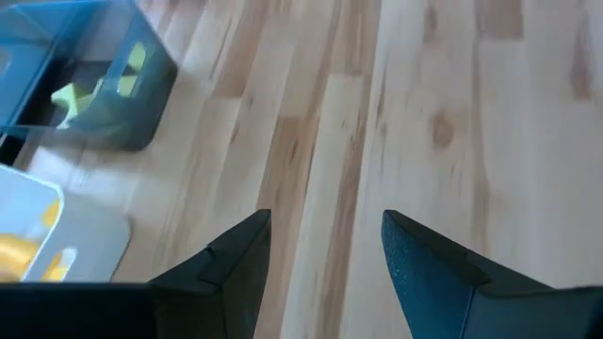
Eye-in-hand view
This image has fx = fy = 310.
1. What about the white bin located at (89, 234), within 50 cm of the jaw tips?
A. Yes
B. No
A
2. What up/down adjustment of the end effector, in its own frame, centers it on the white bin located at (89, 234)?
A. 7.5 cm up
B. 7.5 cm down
B
